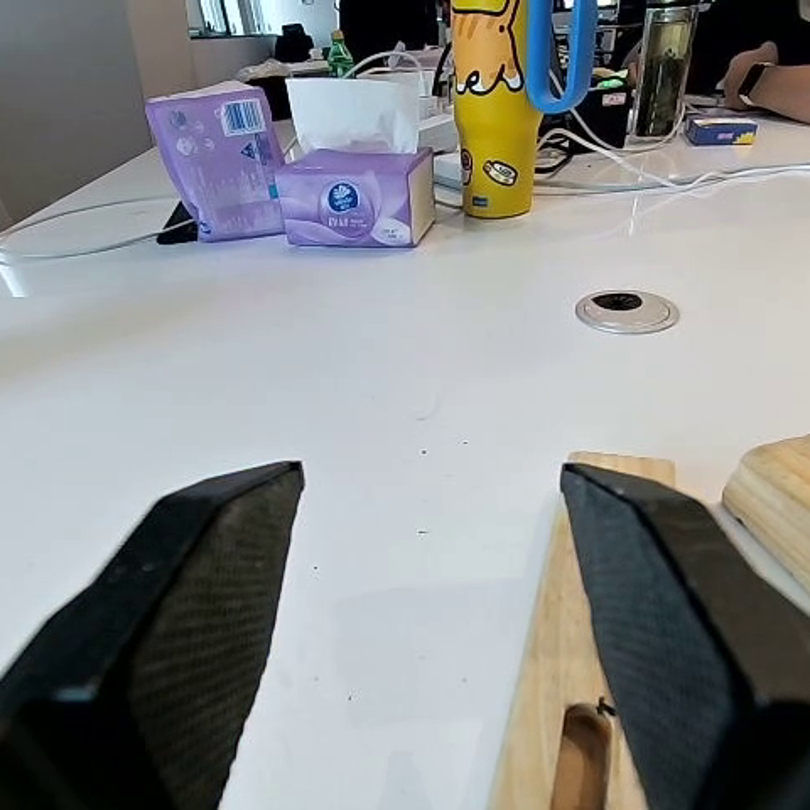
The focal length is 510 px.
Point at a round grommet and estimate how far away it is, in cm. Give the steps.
Location: (615, 311)
Edge pixels: (576, 312), (677, 312)
Size in the image = 677 - 576 = 101 px
Actual size ≈ 5.9 cm
Distance = focal length × actual size / size in the image = 510 × 5.9 / 101 = 29.8 cm
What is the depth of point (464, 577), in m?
0.170
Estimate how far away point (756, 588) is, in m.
0.057
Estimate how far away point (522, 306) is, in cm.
33.6
